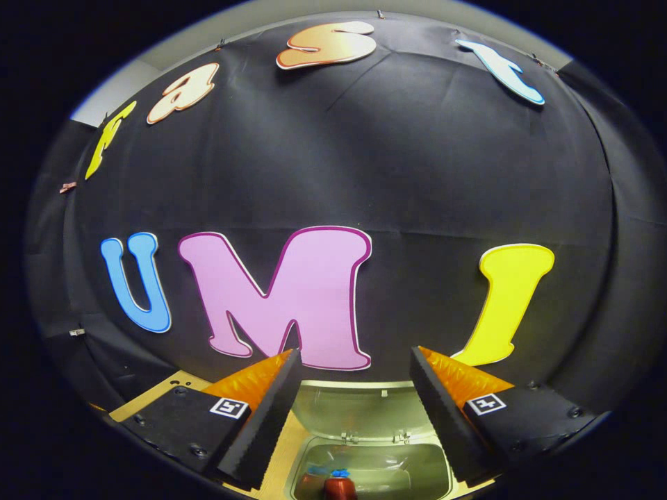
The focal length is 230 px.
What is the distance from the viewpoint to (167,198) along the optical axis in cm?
33.0

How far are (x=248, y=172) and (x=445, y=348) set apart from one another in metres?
0.46

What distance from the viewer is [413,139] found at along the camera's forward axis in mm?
261

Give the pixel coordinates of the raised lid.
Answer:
(359, 413)

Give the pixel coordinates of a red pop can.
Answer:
[340, 487]

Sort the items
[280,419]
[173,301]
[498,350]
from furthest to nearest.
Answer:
[173,301]
[498,350]
[280,419]

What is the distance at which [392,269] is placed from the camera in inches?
11.86

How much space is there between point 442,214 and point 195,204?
0.39 meters

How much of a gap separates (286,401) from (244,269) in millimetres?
273

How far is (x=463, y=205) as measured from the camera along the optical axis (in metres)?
0.27

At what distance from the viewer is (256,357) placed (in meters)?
0.39

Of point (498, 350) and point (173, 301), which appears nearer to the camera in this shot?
point (498, 350)

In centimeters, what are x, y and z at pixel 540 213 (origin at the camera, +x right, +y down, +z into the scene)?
(33.4, -7.4, 24.1)

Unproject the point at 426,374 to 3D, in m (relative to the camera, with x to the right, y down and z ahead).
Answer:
(0.049, 0.077, 0.097)

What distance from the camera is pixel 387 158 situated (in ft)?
0.90

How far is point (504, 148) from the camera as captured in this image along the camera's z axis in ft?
0.77

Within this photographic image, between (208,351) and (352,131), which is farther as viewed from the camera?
(208,351)

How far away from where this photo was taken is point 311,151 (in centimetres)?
28.7

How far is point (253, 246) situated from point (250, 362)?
0.30 metres

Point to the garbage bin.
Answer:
(372, 467)
